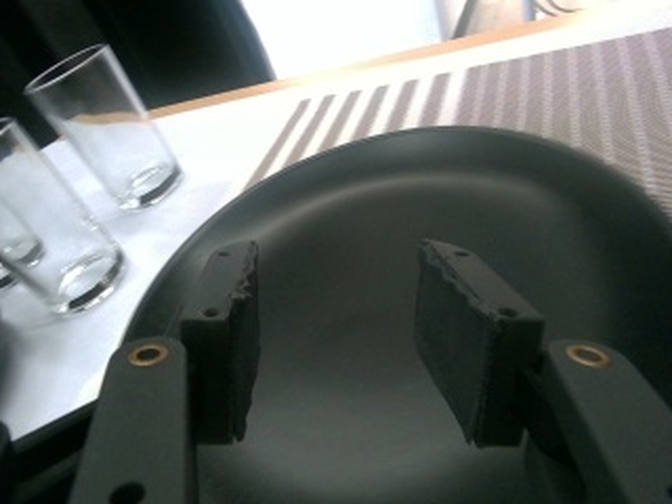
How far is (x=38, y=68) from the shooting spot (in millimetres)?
1265

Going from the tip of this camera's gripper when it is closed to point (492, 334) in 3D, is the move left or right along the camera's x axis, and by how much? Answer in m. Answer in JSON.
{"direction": "right", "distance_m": 0.025}

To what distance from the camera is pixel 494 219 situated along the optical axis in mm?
195

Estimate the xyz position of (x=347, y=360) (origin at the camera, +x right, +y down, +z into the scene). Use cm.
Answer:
(0.4, 4.2, 18.0)

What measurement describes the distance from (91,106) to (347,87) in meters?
0.196

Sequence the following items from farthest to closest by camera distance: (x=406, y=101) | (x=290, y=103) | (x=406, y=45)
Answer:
1. (x=406, y=45)
2. (x=290, y=103)
3. (x=406, y=101)

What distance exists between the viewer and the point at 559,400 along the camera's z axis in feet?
0.213

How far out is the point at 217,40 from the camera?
1.493 metres

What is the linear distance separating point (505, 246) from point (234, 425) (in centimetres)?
14.0

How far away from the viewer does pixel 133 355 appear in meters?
0.065

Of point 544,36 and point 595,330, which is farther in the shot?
point 544,36

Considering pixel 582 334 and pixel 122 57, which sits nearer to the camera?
pixel 582 334

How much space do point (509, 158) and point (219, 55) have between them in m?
1.537

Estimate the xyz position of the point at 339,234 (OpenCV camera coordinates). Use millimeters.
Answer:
(1, -9, 232)

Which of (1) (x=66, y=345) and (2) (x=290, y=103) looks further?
(2) (x=290, y=103)

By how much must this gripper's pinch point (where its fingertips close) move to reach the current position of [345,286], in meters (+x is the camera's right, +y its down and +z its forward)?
(0.004, 0.009, 0.095)

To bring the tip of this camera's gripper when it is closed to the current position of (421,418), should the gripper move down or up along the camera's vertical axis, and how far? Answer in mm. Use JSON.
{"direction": "down", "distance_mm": 49}

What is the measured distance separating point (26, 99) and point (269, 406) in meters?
1.445

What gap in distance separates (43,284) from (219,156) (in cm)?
16.8

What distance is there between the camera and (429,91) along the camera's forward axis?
1.058 feet

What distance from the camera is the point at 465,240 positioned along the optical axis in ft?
0.653

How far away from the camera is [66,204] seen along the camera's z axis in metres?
0.249

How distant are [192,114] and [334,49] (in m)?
1.529

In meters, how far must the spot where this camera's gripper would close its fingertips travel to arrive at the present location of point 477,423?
0.048

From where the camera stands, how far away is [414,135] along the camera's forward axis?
23.5 cm

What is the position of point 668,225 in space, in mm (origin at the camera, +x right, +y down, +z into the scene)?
(102, -8, 149)

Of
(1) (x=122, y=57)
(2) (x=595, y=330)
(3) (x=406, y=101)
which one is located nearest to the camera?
(2) (x=595, y=330)
